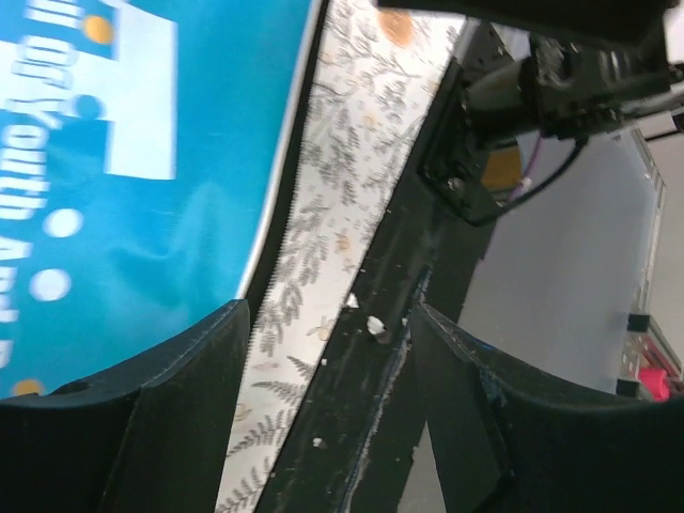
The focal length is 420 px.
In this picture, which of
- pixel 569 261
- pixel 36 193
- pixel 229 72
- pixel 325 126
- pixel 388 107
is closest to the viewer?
pixel 36 193

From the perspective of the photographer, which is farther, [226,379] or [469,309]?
[469,309]

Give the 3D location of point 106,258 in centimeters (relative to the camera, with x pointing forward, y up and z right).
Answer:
(16.6, 0.1, -9.0)

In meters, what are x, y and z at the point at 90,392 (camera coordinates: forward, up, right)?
(0.069, -0.022, -0.041)

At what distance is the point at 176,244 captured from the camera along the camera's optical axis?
18.1 centimetres

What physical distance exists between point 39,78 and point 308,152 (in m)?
0.15

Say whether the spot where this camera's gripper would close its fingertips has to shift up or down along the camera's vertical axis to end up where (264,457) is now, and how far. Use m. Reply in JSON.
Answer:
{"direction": "down", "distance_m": 0.101}

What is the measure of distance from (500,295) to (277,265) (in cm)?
25.6

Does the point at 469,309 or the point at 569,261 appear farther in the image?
the point at 569,261

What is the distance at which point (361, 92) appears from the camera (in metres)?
0.31

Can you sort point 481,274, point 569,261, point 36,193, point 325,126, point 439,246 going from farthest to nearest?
point 569,261
point 481,274
point 439,246
point 325,126
point 36,193

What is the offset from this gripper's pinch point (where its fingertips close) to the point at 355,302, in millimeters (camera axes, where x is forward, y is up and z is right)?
(154, -13, 17)

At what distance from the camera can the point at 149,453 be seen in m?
0.07

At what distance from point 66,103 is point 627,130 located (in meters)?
0.78

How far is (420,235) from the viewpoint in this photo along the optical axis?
34.8 centimetres

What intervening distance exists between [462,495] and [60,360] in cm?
14.5

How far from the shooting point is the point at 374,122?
0.32 metres

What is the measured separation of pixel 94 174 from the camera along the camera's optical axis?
0.17 meters

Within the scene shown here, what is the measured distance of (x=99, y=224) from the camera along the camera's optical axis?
0.546 ft

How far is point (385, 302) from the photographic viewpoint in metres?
0.32

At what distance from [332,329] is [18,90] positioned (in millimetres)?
210

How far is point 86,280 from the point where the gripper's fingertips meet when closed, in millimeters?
96

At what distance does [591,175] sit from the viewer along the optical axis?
0.57 metres

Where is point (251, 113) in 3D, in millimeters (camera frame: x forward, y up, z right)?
(213, 75, -42)

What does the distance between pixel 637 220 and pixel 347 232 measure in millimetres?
616

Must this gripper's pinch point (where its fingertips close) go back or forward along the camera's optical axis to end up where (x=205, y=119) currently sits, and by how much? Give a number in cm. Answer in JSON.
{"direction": "forward", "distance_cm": 4.8}

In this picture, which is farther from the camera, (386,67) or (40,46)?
(386,67)
